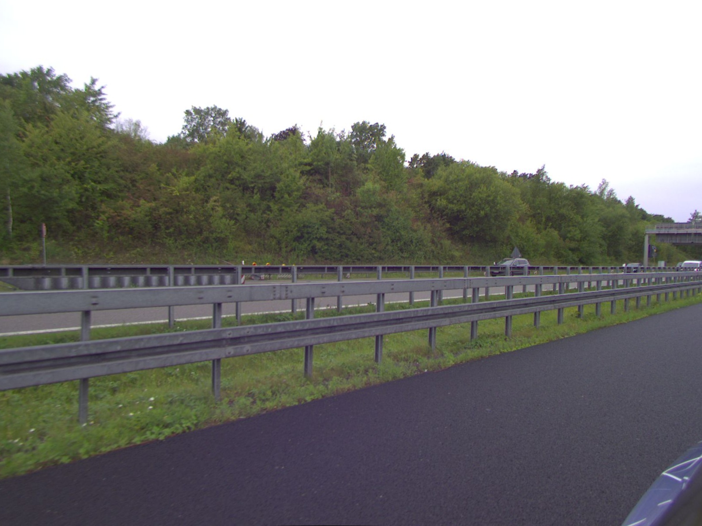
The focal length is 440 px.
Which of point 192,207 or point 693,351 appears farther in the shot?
point 192,207

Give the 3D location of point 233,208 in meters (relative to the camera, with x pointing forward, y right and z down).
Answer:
(36.06, -9.91, -4.43)

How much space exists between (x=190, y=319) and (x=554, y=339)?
7041 millimetres

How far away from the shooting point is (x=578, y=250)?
6686 cm

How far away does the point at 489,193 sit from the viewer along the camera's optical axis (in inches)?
1946

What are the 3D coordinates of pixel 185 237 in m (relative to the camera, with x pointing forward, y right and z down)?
(32.32, -12.56, -1.84)

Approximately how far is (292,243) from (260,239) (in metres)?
2.67

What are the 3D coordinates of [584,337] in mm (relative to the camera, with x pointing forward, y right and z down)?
(8920, 4614, 1416)

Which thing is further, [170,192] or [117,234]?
[170,192]

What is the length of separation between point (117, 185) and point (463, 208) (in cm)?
3530

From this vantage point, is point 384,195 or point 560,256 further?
point 560,256

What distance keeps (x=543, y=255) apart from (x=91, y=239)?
180ft

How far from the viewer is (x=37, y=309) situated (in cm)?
348

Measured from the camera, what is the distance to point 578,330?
996 centimetres

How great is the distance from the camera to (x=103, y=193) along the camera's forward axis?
1276 inches

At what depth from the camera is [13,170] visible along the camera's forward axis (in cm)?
2600

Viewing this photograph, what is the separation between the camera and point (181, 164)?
3753 centimetres

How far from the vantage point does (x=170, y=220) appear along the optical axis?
112ft

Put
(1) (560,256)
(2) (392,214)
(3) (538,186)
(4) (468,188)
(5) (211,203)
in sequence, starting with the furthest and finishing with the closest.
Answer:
(3) (538,186)
(1) (560,256)
(4) (468,188)
(2) (392,214)
(5) (211,203)

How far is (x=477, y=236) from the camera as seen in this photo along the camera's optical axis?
179ft

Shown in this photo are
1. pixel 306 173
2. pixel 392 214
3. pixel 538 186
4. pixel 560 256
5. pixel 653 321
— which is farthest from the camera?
pixel 538 186

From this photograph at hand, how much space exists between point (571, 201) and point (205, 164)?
57.1 meters

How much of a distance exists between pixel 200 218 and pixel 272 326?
26521 mm
